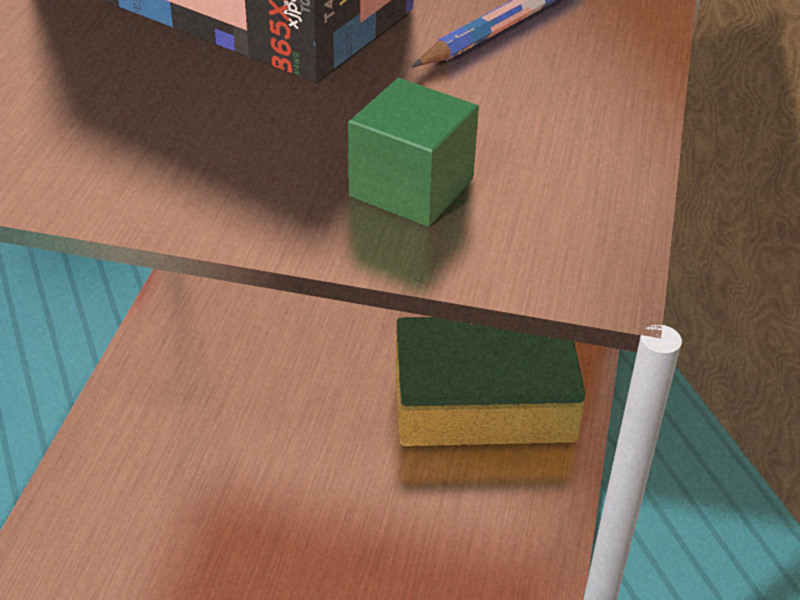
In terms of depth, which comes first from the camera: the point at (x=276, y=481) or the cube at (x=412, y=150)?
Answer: The cube at (x=412, y=150)
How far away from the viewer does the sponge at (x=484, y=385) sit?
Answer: 0.583 meters
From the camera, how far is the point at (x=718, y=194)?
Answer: 0.748 meters
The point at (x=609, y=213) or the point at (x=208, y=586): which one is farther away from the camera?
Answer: The point at (x=208, y=586)
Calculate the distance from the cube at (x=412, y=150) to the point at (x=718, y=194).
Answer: 0.453 meters
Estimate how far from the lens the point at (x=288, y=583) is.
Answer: 0.540 meters
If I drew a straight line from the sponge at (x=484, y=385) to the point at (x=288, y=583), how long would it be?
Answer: 0.132 meters
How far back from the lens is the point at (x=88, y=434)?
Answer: 0.602 meters
